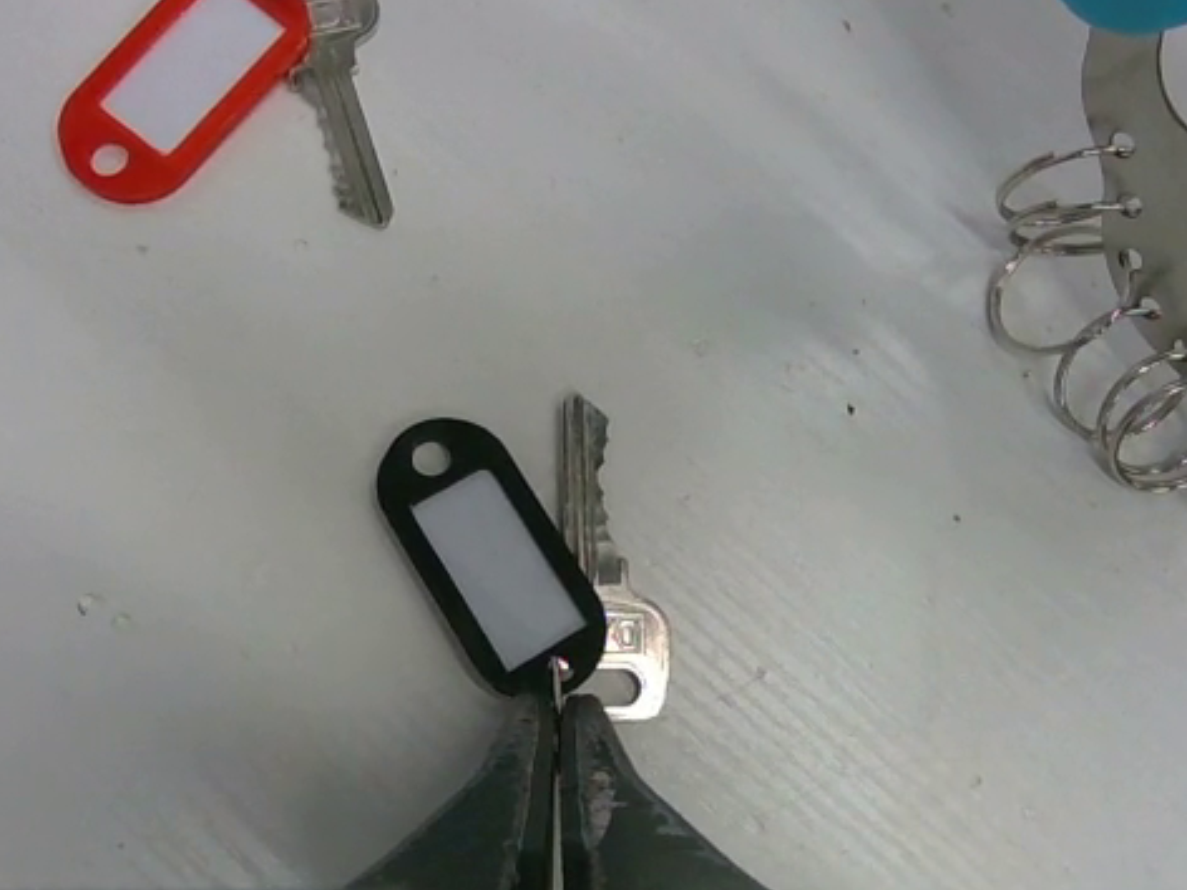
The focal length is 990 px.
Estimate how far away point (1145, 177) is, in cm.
15.4
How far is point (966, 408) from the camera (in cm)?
17.0
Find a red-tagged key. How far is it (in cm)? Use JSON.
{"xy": [209, 51], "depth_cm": 15.8}
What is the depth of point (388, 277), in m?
0.159
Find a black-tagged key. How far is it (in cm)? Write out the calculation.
Position in the image: (499, 571)
Endpoints: (430, 595), (552, 521)
Span in pixels = sqrt((552 - 430)^2 + (595 - 521)^2) = 143 px
Physical span: about 2.2 cm
Depth = focal length * physical span / span in pixels = 990 * 2.2 / 143 = 15.2 cm
